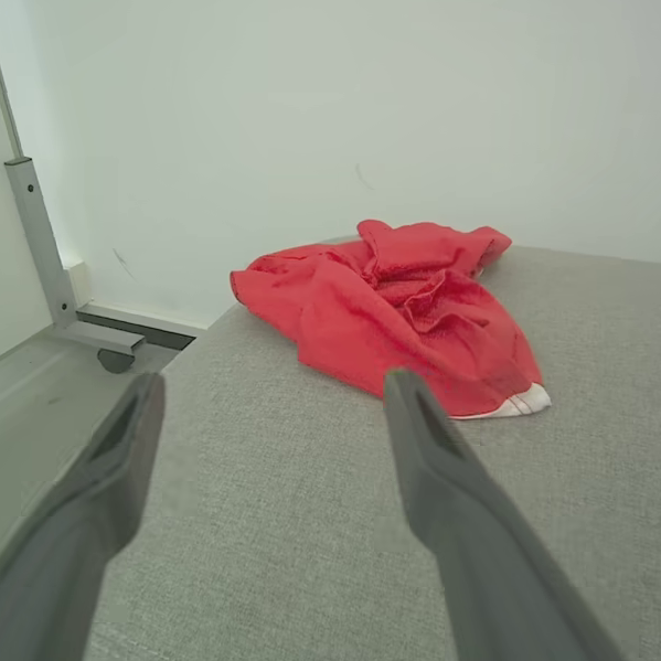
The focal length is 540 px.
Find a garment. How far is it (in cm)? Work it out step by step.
Location: (401, 310)
Endpoints: (250, 313), (517, 324)
Span in the image = √((517 - 250)² + (324 - 313)²) = 267 px
Actual span ≈ 18.7 cm
Depth = focal length × actual span / span in the image = 540 × 18.7 / 267 = 37.8 cm
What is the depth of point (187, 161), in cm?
84.9
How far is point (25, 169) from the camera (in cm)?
88.2
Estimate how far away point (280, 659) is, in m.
0.232
